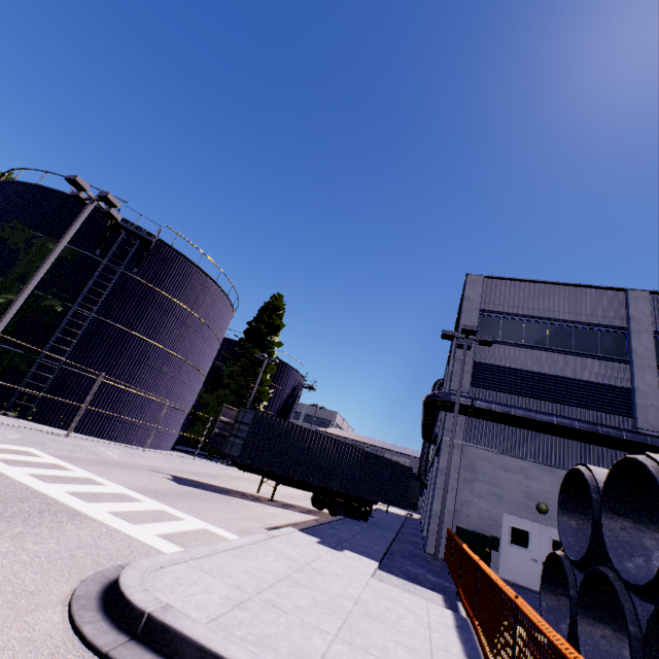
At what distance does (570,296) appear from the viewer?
1839 cm

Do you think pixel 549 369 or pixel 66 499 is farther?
pixel 549 369

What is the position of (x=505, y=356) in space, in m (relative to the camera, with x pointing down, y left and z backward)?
(1.47, -9.46, -17.75)

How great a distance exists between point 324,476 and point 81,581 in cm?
1390

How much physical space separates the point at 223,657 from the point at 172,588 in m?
1.42

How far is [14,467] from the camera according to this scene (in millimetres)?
8281

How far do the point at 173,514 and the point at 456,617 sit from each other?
702cm

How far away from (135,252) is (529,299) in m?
23.7

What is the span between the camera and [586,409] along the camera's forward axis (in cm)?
1579

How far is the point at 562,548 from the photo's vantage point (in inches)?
282

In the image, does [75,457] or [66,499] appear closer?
[66,499]

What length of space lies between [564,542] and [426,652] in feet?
15.1

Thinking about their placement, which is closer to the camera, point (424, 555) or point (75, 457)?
point (75, 457)

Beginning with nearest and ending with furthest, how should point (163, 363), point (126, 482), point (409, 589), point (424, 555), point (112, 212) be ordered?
1. point (409, 589)
2. point (126, 482)
3. point (424, 555)
4. point (112, 212)
5. point (163, 363)

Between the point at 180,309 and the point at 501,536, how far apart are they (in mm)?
22025

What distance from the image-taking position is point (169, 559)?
4.99 metres

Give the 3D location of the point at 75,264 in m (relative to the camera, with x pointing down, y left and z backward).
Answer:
(-3.70, 14.36, -18.64)

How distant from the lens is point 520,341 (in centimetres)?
1805

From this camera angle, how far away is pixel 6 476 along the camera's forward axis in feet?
24.4

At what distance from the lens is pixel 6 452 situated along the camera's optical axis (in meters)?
9.54

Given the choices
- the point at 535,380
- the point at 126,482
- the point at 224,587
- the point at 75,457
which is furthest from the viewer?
the point at 535,380

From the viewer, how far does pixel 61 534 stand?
5387 millimetres

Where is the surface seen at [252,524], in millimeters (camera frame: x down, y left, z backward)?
(6107, 2401, -10312)
